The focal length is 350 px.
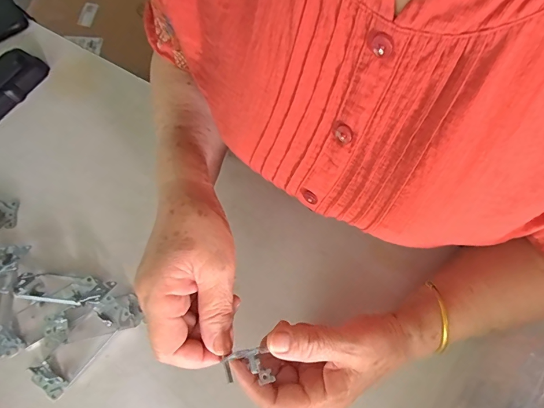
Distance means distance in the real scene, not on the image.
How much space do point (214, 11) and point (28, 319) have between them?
353 millimetres

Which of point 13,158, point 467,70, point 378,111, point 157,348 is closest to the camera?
point 467,70

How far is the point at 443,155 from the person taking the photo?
0.199m

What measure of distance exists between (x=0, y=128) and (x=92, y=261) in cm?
22.4

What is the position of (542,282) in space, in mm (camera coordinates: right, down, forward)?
(242, 70, 283)

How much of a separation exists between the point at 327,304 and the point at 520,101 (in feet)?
0.841

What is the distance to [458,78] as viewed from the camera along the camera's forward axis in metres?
0.184

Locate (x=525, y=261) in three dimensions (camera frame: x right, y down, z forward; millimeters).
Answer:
(229, 51, 290)

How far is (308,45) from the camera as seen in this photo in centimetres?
22.2

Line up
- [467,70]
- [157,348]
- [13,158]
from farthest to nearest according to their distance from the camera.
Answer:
[13,158], [157,348], [467,70]

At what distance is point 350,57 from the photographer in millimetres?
215

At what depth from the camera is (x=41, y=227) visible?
424mm

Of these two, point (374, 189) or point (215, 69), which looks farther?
point (215, 69)

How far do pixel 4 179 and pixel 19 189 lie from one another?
1.08 inches

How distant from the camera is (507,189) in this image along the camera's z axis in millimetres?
200

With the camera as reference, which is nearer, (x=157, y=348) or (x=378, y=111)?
(x=378, y=111)

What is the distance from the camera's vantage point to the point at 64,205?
433 mm

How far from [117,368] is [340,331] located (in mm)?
241

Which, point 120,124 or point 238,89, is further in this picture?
point 120,124

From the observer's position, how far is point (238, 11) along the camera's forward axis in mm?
240

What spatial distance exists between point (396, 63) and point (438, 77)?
2.4 cm

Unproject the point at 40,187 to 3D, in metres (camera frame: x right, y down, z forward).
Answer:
(-0.268, -0.015, 0.450)

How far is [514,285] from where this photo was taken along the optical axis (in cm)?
28.4
